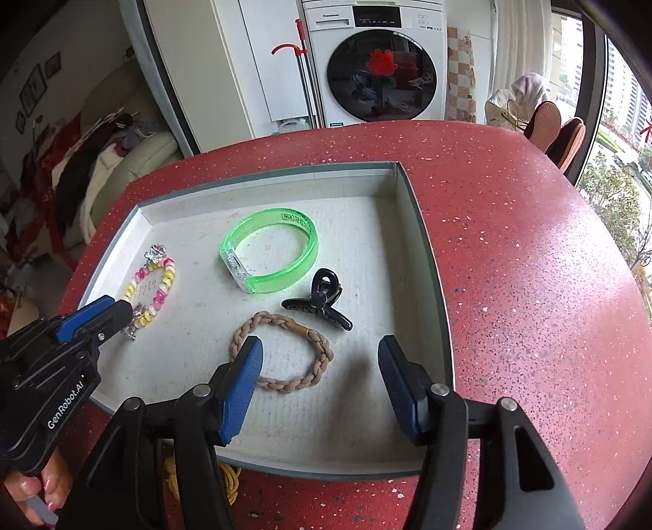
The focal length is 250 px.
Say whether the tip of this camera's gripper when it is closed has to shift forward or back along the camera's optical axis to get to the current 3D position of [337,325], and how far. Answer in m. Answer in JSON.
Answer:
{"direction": "forward", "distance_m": 0.019}

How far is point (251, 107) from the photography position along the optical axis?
0.81m

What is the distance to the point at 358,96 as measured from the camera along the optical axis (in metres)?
0.90

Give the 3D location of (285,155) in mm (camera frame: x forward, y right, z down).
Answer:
(288, -43, -154)

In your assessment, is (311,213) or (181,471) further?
(311,213)

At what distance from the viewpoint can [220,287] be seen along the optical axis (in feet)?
0.58

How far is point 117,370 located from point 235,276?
13.7 cm

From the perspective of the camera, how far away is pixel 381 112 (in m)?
0.95

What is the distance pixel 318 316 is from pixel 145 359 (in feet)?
0.45

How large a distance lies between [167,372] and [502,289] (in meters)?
0.24

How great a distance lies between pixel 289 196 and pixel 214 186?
0.07m

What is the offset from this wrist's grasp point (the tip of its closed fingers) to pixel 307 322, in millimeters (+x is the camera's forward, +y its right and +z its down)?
(23, -8, -10)

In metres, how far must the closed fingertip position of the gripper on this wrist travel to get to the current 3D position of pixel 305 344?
0.02

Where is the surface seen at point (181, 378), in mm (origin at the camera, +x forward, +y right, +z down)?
(140, -92, 67)

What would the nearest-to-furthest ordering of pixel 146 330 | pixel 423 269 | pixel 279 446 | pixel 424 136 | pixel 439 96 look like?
pixel 279 446, pixel 423 269, pixel 146 330, pixel 424 136, pixel 439 96

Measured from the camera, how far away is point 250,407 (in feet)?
0.41

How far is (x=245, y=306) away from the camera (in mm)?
165

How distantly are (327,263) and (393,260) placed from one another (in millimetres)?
47

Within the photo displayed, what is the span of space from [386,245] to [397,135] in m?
0.21

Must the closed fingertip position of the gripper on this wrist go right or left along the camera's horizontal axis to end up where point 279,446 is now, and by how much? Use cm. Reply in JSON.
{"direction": "left", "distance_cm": 2.2}

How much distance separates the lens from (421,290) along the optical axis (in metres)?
0.14

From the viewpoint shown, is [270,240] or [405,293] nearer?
[405,293]

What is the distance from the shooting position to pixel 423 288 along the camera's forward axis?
13.5 cm

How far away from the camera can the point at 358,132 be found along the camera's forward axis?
30.3cm

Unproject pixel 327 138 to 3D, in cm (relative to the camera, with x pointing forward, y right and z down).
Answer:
(30.3, 1.2, -19.0)

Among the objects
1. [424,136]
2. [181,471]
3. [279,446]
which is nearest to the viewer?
[181,471]

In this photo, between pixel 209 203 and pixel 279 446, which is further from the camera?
pixel 209 203
